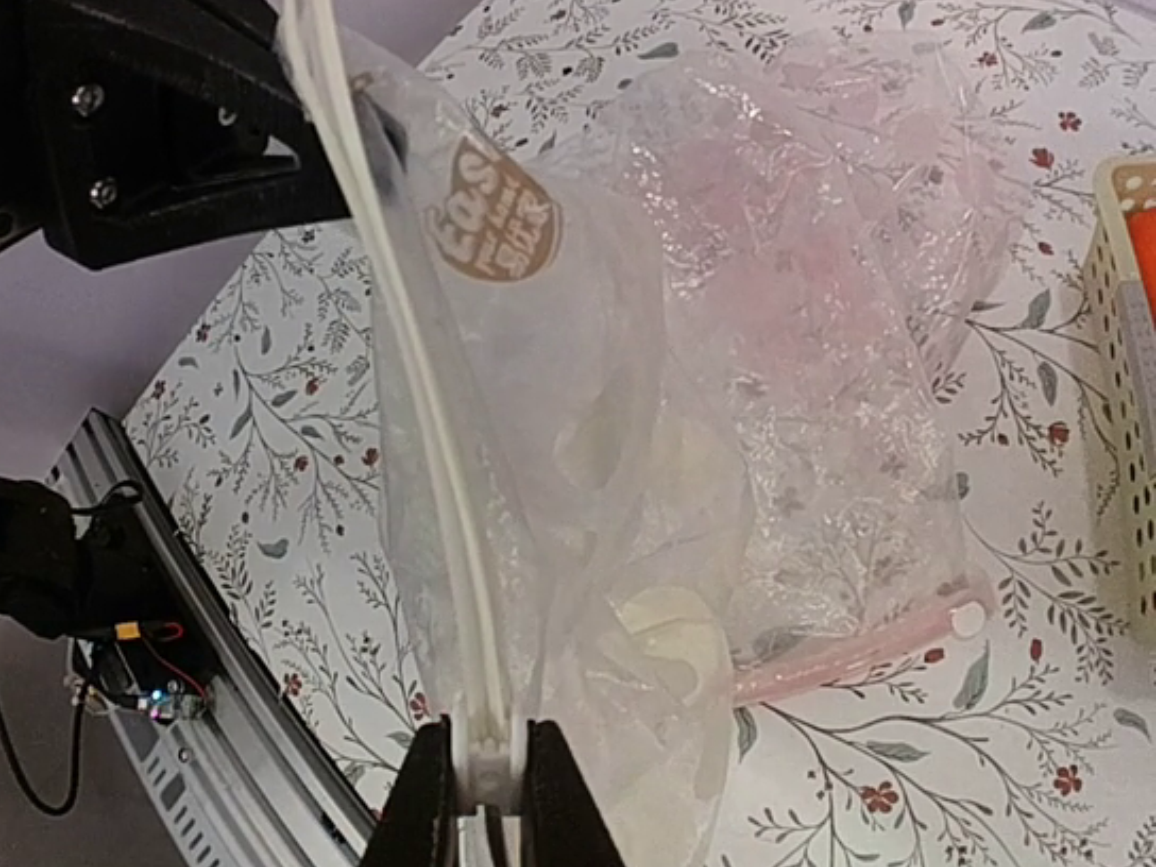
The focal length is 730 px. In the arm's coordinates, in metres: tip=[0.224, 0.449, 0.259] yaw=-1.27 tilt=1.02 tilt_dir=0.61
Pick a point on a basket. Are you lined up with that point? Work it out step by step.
Basket: pixel (1110, 309)
Where the gripper would land if lowered straight down: (734, 728)
Gap right in the image ≈ 0.218 m
Gap up in the image ≈ 0.141 m
Image right, in the arm's axes = (cos(yaw), sin(yaw)) = (cos(-1.27), sin(-1.27)) = (0.296, -0.955)
Image up, in the arm's axes = (-sin(yaw), cos(yaw)) = (0.955, 0.296)
Move = gap right × image right + gap up × image up = 0.218 × (0.296, -0.955) + 0.141 × (0.955, 0.296) = (0.199, -0.166) m
Goal = tip + move = (0.224, 0.449) + (0.199, -0.166) = (0.423, 0.283) m
Length of the move = √(0.199² + (-0.166)²) = 0.259 m
Lined up (within 0.02 m)? 0.259 ≥ 0.02, so no
